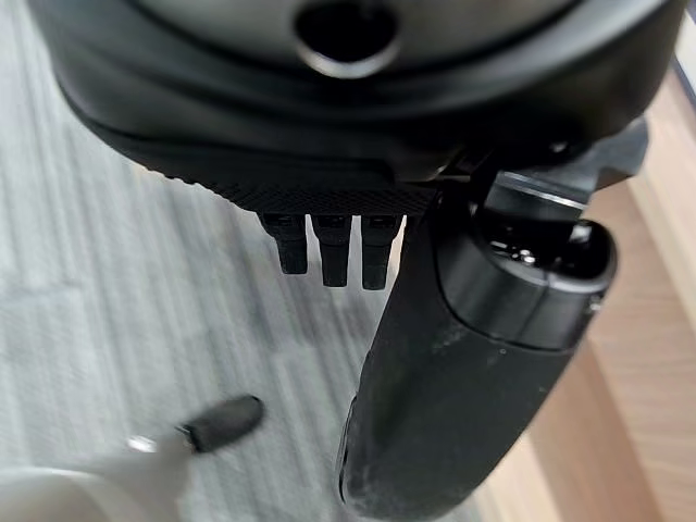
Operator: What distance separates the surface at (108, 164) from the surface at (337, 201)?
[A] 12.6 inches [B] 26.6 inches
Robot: [B]
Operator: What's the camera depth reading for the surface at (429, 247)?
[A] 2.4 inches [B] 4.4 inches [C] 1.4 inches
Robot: [A]
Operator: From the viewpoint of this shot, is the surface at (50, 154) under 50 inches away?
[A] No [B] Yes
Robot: [B]
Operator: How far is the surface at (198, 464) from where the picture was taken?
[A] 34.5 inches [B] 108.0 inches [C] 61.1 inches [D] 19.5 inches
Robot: [D]
